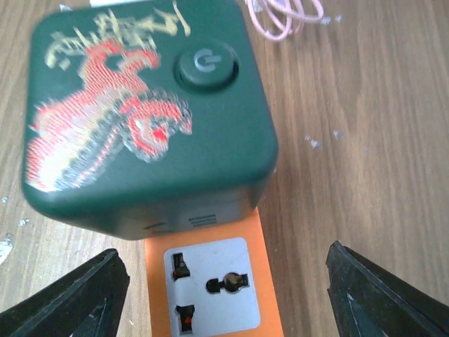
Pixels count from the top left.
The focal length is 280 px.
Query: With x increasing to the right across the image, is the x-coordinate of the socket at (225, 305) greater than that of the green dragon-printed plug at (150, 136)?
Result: yes
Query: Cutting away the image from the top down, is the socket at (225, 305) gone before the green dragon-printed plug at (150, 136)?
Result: no
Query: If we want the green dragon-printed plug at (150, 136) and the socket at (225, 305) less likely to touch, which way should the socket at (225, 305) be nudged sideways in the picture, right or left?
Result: right
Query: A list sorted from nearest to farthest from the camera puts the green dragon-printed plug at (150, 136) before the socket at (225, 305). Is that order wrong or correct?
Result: correct
